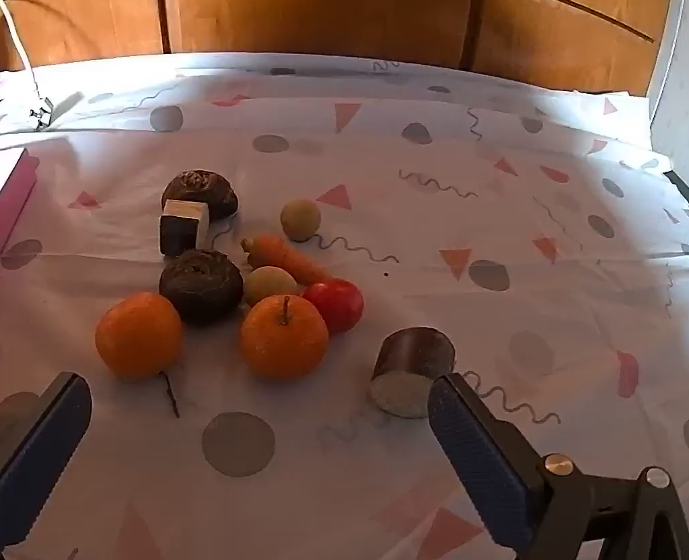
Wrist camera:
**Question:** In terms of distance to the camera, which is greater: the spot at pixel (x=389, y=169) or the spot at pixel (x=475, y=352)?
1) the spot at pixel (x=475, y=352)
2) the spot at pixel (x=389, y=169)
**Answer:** 2

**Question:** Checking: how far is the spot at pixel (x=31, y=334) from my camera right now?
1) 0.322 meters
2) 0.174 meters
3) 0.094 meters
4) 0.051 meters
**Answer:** 2

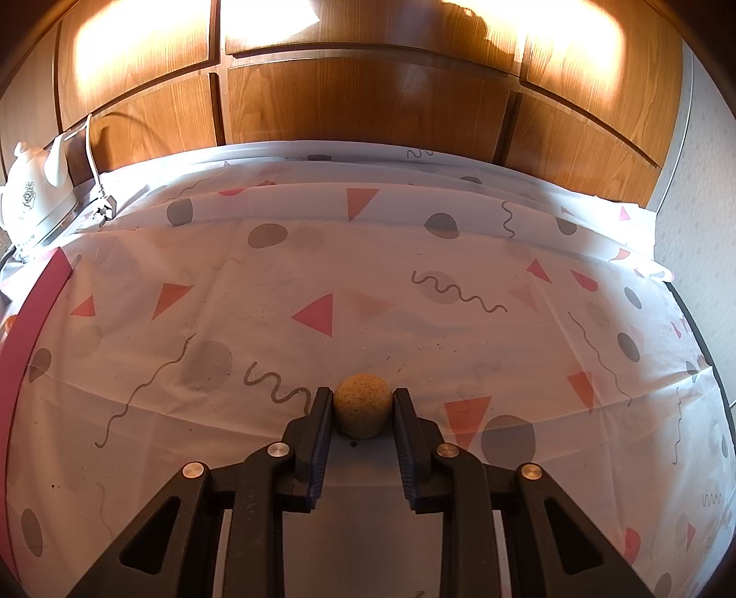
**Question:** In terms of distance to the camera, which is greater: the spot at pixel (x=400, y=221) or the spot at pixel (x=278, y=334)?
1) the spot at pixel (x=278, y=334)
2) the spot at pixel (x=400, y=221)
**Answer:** 2

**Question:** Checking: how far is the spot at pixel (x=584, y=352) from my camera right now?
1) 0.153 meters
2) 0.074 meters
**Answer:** 1

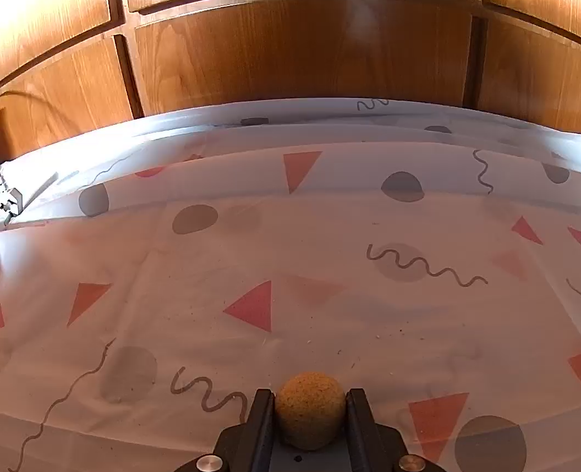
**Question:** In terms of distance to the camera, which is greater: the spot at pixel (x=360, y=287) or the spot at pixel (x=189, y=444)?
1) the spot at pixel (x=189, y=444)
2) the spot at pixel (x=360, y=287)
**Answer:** 2

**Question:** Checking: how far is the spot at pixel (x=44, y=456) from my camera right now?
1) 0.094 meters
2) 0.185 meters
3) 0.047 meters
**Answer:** 1

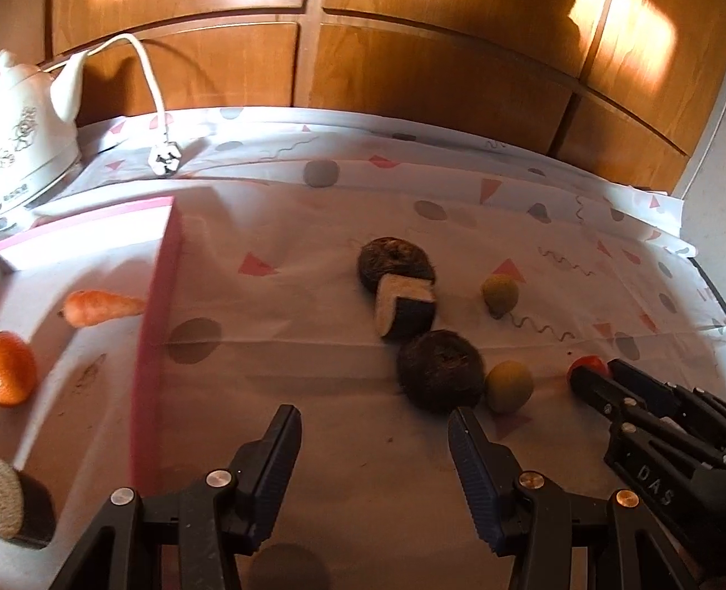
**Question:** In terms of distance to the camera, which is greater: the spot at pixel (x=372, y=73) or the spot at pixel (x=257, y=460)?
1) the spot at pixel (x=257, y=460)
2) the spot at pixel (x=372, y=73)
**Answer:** 2

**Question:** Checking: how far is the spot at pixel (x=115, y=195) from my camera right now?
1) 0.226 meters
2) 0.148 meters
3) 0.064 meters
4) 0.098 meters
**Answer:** 1

